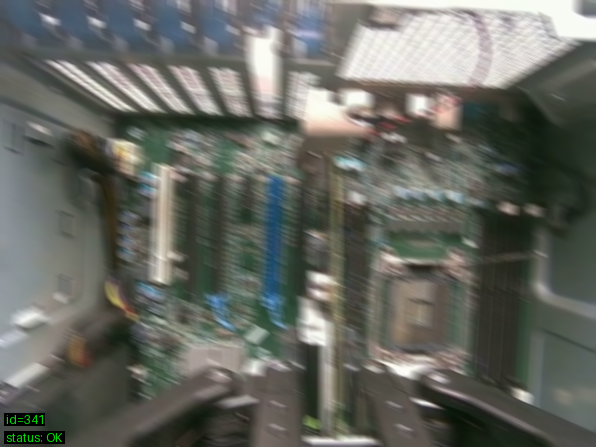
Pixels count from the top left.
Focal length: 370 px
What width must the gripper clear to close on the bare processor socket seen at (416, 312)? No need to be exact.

It measures about 5 cm.

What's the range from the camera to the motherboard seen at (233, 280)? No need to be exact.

Somewhere near 28 cm.

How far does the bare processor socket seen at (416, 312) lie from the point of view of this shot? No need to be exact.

Its depth is about 29 cm.

